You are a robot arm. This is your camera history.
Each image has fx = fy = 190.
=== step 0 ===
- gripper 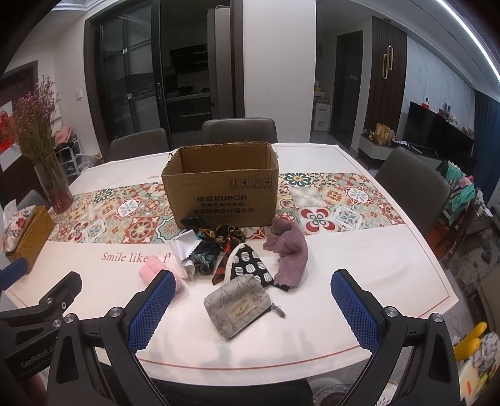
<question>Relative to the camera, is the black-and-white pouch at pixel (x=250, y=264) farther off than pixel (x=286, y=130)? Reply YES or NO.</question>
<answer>NO.</answer>
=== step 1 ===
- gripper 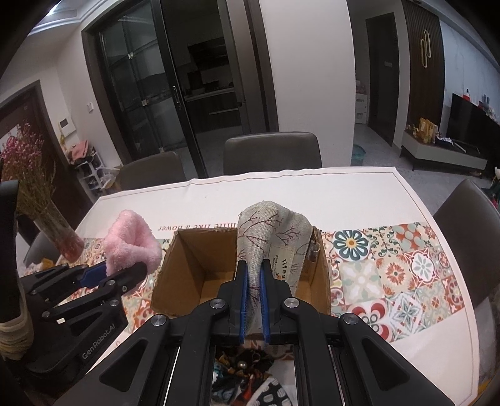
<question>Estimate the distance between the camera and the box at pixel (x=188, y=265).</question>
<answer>The camera's distance to the box at pixel (x=188, y=265) comes out to 33.9 cm.</answer>
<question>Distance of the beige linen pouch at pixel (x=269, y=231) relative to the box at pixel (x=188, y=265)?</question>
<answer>The real-world distance between the box at pixel (x=188, y=265) and the beige linen pouch at pixel (x=269, y=231) is approximately 26.5 cm.</answer>
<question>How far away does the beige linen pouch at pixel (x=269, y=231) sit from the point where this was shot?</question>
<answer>Measured from the camera, the beige linen pouch at pixel (x=269, y=231) is 12.5 cm away.</answer>
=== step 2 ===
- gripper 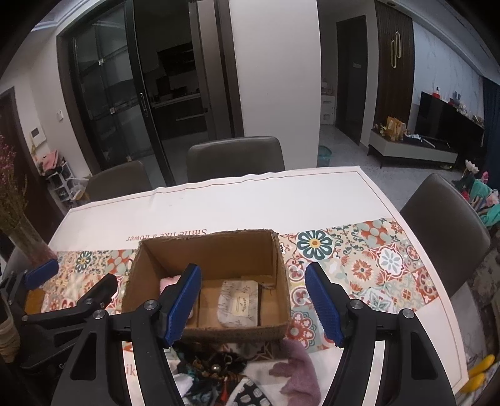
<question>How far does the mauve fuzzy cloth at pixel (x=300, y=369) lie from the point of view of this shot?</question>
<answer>Judging by eye, the mauve fuzzy cloth at pixel (x=300, y=369) is 22.1 cm from the camera.</answer>
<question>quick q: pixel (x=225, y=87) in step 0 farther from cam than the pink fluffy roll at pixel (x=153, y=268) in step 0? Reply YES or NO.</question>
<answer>YES.</answer>
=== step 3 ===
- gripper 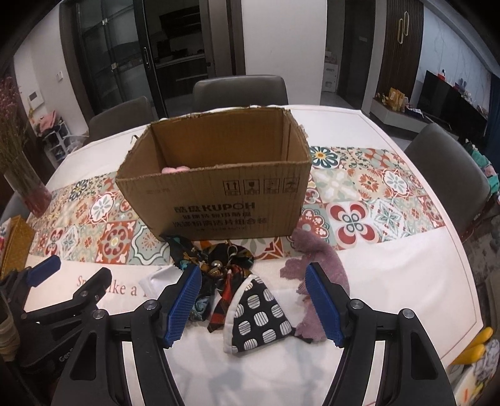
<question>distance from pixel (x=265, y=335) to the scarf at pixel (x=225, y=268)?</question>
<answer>Straight-line distance, pixel (x=265, y=335) to the scarf at pixel (x=225, y=268): 9.9 cm.</answer>
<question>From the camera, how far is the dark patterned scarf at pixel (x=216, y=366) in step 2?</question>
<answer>The dark patterned scarf at pixel (x=216, y=366) in step 2 appears at a camera distance of 25.1 cm.</answer>
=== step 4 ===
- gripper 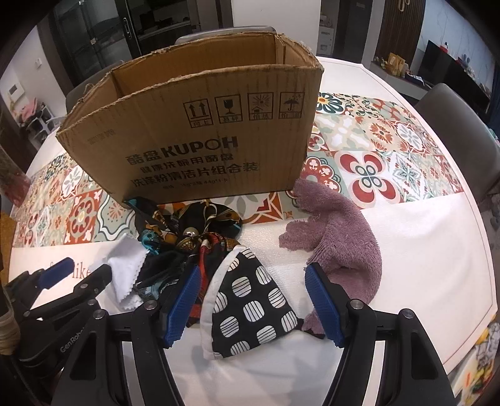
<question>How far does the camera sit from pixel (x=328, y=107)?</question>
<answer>From the viewpoint of this photo, pixel (x=328, y=107) is 31.8 cm away.</answer>
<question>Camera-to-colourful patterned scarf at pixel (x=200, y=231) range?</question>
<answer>The colourful patterned scarf at pixel (x=200, y=231) sits 19.0 cm from the camera.</answer>
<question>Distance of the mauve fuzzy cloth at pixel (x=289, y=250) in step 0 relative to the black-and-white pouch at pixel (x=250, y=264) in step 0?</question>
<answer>Between the black-and-white pouch at pixel (x=250, y=264) in step 0 and the mauve fuzzy cloth at pixel (x=289, y=250) in step 0, the distance is 7.8 cm.</answer>
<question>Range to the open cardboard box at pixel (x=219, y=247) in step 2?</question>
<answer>The open cardboard box at pixel (x=219, y=247) in step 2 sits 31.9 cm from the camera.</answer>
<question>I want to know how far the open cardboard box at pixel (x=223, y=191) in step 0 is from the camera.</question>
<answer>Measured from the camera, the open cardboard box at pixel (x=223, y=191) in step 0 is 38.0 cm away.</answer>
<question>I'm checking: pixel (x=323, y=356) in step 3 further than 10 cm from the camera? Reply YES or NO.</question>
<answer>YES.</answer>
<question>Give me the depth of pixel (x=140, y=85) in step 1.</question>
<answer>The z-distance from the camera to pixel (x=140, y=85) in step 1 is 118.5 cm.</answer>
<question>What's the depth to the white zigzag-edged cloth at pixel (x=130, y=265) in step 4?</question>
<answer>The white zigzag-edged cloth at pixel (x=130, y=265) in step 4 has a depth from the camera of 15.0 cm.</answer>
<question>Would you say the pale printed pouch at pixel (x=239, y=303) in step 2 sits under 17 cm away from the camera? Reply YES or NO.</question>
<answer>NO.</answer>
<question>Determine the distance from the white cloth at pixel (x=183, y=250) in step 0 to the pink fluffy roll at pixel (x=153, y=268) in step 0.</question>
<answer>The Euclidean distance from the white cloth at pixel (x=183, y=250) in step 0 to the pink fluffy roll at pixel (x=153, y=268) in step 0 measures 6.8 cm.</answer>
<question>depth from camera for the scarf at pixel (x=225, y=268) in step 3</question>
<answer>Relative to the camera, the scarf at pixel (x=225, y=268) in step 3 sits at a depth of 23.8 cm.</answer>
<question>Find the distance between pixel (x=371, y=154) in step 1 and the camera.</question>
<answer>Judging by eye, pixel (x=371, y=154) in step 1 is 210.7 cm from the camera.</answer>
